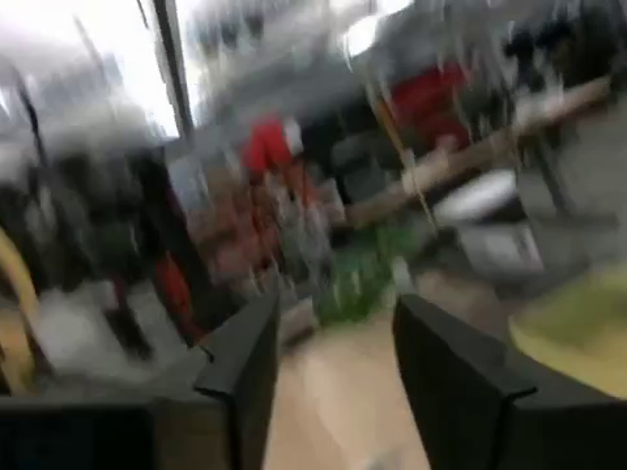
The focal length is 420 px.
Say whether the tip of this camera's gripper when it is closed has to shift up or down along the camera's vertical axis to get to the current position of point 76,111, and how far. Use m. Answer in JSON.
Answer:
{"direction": "up", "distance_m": 0.843}

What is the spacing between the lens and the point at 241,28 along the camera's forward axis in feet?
10.940

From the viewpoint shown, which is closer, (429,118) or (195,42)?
(195,42)

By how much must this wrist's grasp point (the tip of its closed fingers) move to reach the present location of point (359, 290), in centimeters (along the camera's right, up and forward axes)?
(6.7, -6.9, 56.0)

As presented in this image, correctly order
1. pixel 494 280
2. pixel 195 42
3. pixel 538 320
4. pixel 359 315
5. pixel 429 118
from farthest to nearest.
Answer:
pixel 429 118, pixel 195 42, pixel 359 315, pixel 494 280, pixel 538 320

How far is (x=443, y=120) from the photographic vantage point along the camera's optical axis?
3.824m

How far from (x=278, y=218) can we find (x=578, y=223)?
170.8cm

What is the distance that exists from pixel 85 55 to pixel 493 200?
2.461 m

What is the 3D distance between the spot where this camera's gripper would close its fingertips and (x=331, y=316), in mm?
595

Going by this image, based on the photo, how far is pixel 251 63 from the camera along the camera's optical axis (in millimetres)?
3423

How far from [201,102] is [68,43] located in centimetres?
110.9

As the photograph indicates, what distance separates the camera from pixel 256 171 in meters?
2.484

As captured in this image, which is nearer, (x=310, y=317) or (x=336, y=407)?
(x=336, y=407)

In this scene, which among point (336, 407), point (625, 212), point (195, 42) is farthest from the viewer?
point (195, 42)

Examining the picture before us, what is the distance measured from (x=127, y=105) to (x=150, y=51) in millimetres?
392

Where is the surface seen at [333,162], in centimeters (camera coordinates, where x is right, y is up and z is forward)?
(11.9, 43.9, 255.9)

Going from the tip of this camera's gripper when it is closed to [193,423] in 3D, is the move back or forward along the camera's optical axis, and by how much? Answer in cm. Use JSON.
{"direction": "back", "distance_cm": 6.5}

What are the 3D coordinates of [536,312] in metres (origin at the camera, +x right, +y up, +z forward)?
(0.203, -0.071, 0.392)

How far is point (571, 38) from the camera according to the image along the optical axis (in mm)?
4061

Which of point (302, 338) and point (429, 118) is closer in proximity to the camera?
point (302, 338)

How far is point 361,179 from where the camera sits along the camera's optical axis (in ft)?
8.295

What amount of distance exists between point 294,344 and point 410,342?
0.677m

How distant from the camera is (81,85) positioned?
105.33 inches

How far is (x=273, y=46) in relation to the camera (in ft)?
11.313

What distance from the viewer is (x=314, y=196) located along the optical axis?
245.8 cm

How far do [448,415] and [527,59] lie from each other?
15.625ft

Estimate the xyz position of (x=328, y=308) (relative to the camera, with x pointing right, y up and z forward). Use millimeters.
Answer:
(24, -122, 698)
